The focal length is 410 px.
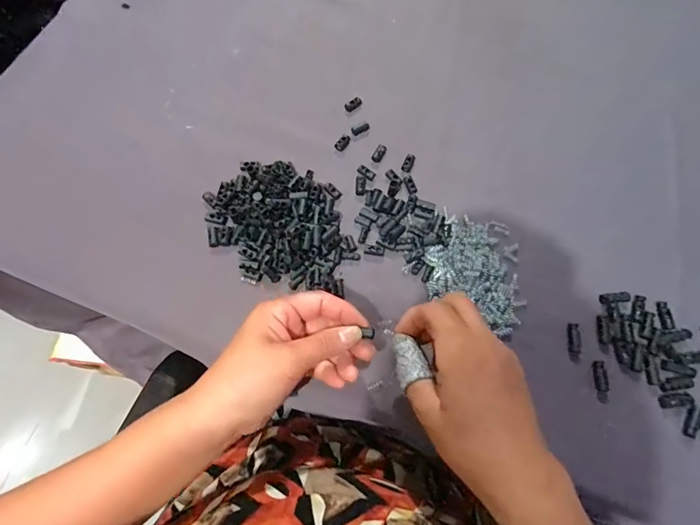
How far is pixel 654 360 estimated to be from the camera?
0.355 metres

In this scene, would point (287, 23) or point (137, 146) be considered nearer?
point (287, 23)

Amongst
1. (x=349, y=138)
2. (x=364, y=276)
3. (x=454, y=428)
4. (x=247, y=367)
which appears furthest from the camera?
(x=349, y=138)

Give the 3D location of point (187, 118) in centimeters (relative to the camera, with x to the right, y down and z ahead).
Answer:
(-24.9, -22.2, 63.5)

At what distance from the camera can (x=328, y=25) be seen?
0.496 meters

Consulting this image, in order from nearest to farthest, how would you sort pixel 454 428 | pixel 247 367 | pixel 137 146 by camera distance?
pixel 454 428, pixel 247 367, pixel 137 146

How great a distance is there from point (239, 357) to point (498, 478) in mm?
178

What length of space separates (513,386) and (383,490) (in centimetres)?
12.7

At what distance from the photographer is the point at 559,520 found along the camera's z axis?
0.241m

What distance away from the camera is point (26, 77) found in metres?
0.482

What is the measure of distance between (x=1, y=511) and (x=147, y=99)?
50.7 cm

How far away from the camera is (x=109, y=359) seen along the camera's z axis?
74.8 cm

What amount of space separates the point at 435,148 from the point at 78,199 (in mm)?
486

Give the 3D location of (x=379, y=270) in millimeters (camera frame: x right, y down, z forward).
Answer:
(27, 8, 383)

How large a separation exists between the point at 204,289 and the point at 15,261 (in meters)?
0.263

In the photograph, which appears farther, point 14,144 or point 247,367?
point 14,144

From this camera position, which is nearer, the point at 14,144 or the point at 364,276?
the point at 364,276

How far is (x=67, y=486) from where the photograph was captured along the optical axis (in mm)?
261

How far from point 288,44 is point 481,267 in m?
0.325

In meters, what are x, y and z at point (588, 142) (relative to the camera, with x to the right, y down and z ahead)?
(0.272, -0.137, 0.470)

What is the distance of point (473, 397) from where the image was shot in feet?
0.806

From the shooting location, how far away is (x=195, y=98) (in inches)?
24.73

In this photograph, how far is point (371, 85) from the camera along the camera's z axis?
47.4cm
